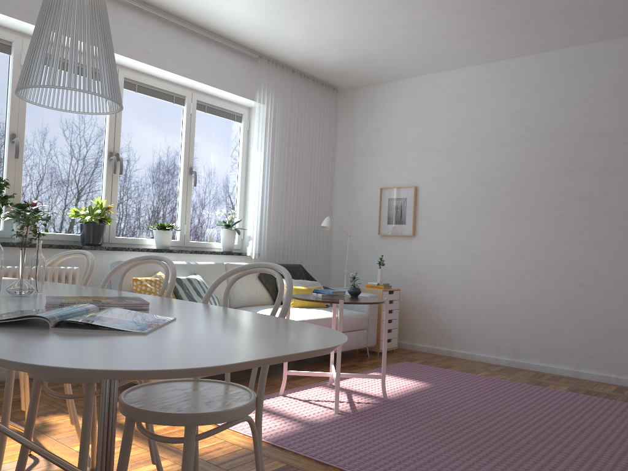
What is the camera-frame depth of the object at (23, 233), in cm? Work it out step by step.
Edges: (19, 203), (20, 296)
Actual size across the view ~ 30.2 cm
Size in pixels = sqrt((20 - 19)**2 + (296 - 203)**2) = 93 px
Focal length ~ 540 px
Distance from the camera = focal length * actual size / size in pixels = 540 * 30.2 / 93 = 175.4 cm
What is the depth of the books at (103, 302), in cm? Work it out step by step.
Edges: (45, 302), (149, 303)
Actual size across the view ~ 30.4 cm
Size in pixels = sqrt((149 - 45)**2 + (303 - 302)**2) = 104 px
Distance from the camera = focal length * actual size / size in pixels = 540 * 30.4 / 104 = 157.8 cm
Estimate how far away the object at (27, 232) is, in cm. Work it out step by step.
Edges: (26, 201), (29, 294)
Actual size across the view ~ 33.2 cm
Size in pixels = sqrt((29 - 26)**2 + (294 - 201)**2) = 93 px
Distance from the camera = focal length * actual size / size in pixels = 540 * 33.2 / 93 = 192.8 cm
